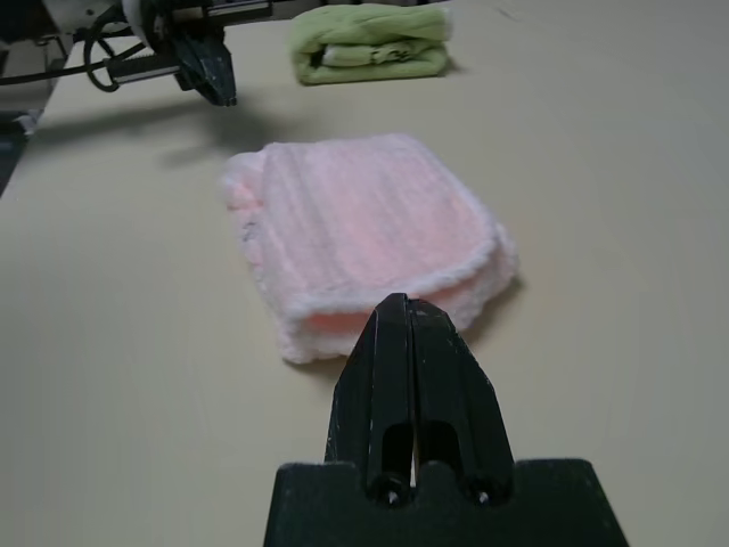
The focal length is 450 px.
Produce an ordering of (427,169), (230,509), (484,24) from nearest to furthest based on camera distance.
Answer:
(230,509)
(427,169)
(484,24)

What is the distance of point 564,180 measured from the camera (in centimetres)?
32.5

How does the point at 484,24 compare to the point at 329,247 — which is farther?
the point at 484,24

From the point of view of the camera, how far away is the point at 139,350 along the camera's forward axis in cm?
21.7

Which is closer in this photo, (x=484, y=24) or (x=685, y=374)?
(x=685, y=374)

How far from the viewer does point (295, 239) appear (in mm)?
217

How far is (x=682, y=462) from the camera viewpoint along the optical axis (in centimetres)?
17.6

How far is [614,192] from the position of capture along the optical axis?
314 millimetres

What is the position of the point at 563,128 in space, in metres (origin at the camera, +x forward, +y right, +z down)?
(0.386, 0.179, -0.128)

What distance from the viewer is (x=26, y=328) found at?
0.227 meters

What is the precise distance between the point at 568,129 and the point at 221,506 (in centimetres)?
38.4

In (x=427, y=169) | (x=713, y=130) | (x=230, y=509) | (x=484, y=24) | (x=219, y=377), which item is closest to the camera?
(x=230, y=509)

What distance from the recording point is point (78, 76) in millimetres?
482

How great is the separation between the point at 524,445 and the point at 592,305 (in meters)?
0.095

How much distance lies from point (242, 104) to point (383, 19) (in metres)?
0.165

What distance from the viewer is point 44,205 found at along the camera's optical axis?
307mm

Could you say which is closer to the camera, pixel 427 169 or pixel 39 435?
pixel 39 435

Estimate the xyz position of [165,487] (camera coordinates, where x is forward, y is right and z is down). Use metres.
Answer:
(0.170, -0.072, 0.080)

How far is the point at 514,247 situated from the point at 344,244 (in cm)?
9.1

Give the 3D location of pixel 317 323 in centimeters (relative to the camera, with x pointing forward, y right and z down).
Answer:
(18.9, -1.7, 2.0)

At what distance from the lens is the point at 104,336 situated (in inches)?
8.77

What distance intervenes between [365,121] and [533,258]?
8.16 inches

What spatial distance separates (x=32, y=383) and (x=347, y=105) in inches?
13.24
